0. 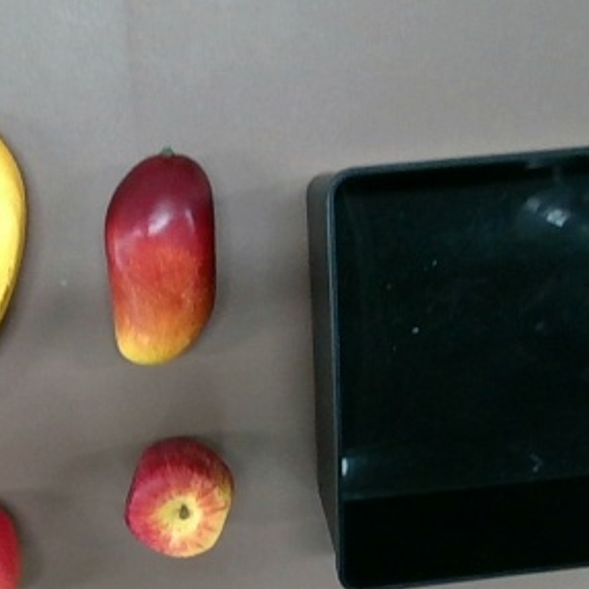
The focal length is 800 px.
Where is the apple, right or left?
left
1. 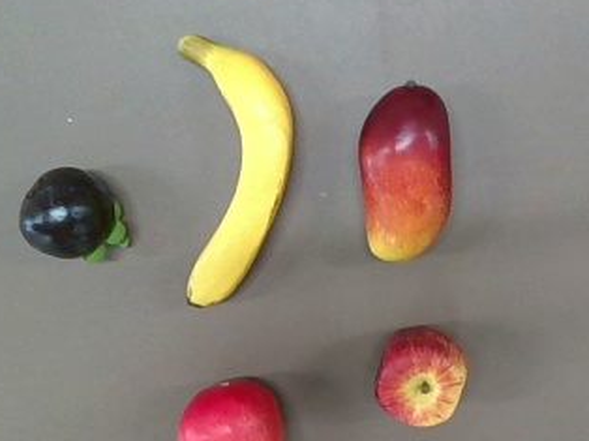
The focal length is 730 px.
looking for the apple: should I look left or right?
right
